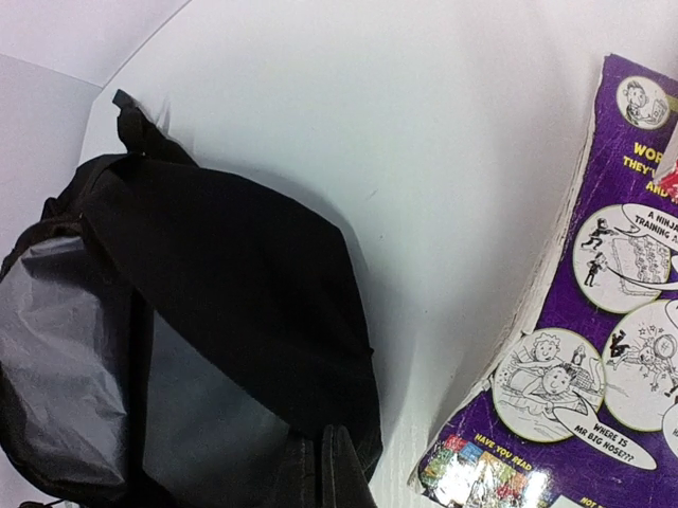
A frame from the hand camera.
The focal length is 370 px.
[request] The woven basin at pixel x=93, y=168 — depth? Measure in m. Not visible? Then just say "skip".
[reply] skip
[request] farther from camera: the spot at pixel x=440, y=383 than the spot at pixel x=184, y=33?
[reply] No
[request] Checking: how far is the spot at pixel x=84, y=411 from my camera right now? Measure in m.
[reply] Approx. 0.220 m
